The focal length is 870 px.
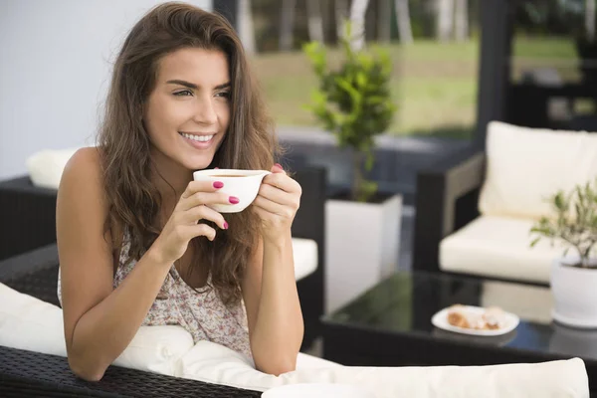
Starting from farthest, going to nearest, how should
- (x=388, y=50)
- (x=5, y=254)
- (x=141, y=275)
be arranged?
(x=388, y=50) → (x=5, y=254) → (x=141, y=275)

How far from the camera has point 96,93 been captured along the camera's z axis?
4.83 metres

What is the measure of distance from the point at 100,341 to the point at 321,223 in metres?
2.33

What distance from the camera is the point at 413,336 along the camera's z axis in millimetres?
2738

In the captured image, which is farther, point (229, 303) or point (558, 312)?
point (558, 312)

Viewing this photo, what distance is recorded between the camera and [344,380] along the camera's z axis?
131 cm

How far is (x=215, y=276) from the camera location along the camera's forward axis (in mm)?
1832

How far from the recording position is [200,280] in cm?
186

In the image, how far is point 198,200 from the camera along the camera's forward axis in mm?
1370

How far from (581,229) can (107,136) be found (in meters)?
1.69

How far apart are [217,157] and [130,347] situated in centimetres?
46

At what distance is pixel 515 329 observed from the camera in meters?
2.78

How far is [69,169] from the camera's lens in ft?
5.37

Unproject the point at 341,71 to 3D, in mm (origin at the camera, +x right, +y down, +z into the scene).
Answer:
(219, -647, 4387)

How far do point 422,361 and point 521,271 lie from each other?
3.41ft

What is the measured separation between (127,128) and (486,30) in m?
4.66

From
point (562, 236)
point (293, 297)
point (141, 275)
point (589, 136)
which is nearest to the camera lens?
point (141, 275)

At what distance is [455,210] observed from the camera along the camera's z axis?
418 centimetres

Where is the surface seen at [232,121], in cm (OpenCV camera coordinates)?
(-13, -15, 171)

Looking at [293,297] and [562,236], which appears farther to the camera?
[562,236]

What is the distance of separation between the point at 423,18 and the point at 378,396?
539 centimetres

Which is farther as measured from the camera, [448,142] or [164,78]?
[448,142]

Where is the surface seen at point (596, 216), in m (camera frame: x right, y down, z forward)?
(0.94, 0.06, 2.75)
